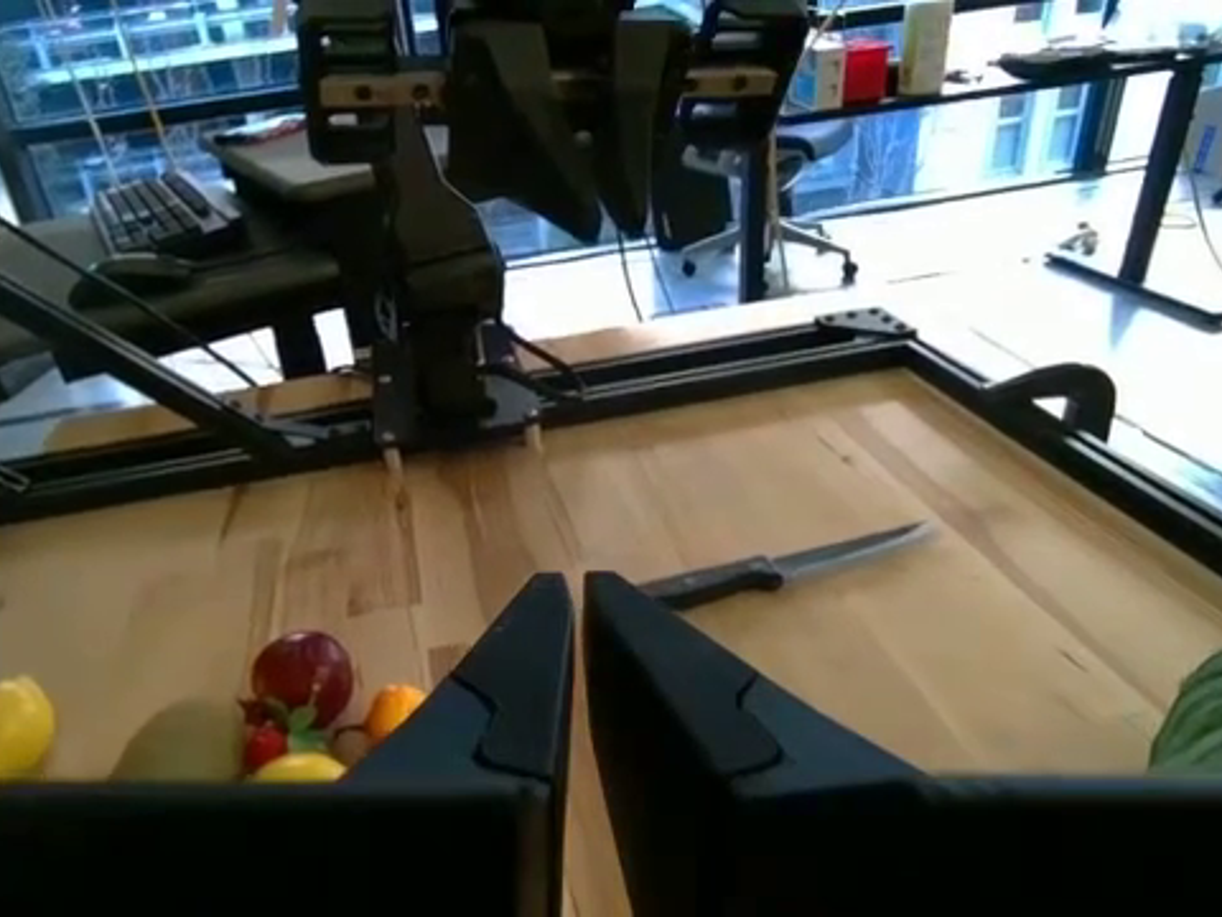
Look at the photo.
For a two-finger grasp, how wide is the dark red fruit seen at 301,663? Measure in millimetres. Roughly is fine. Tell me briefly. Somewhere near 47 mm.
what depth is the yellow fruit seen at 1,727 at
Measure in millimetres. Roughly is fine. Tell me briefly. Somewhere near 377 mm.
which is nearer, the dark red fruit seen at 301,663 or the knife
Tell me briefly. The dark red fruit, by the look of it.
